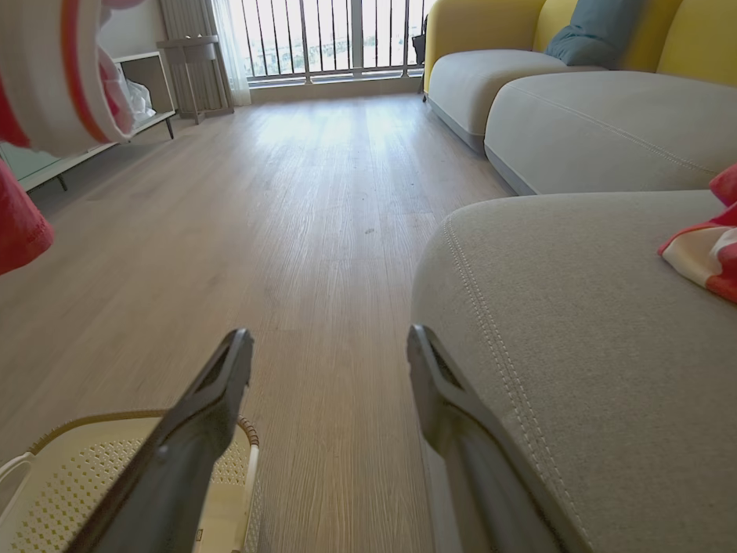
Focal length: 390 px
Of the spot at (172, 226) and the spot at (334, 142), the camera is farther from the spot at (334, 142).
The spot at (366, 508) is at a depth of 0.52 m.
From the look of it, the spot at (731, 65) is 1.11 m from the camera.
